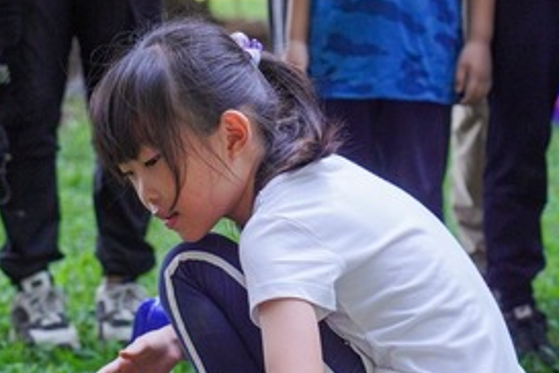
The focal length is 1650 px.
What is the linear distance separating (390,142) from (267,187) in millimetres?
1402

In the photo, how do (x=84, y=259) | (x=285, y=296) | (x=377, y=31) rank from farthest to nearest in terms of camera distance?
(x=84, y=259) > (x=377, y=31) > (x=285, y=296)

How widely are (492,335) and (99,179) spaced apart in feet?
5.64

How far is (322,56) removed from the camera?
11.6ft

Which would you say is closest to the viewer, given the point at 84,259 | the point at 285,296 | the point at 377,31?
the point at 285,296

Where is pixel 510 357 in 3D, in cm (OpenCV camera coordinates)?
(32, 23, 227)

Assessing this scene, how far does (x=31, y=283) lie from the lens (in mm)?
3754

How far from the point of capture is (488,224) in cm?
371

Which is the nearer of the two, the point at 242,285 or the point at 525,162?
the point at 242,285

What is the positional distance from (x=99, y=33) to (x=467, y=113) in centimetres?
108

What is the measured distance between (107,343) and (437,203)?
2.69 ft

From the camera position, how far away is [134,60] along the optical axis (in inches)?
85.1

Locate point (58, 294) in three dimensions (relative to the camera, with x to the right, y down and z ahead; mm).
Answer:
(-512, 249, 3801)

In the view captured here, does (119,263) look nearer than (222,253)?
No

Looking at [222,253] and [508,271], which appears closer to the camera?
[222,253]

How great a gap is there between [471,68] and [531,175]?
29 centimetres

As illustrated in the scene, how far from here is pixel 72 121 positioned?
784 centimetres

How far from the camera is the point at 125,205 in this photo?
374 cm

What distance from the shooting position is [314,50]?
3549 millimetres

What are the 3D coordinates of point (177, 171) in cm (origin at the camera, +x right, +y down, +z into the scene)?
(-13, -2, 215)

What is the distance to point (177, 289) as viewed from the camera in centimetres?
225

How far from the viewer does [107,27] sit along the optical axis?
11.8 feet

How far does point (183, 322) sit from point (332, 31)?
1.39 meters
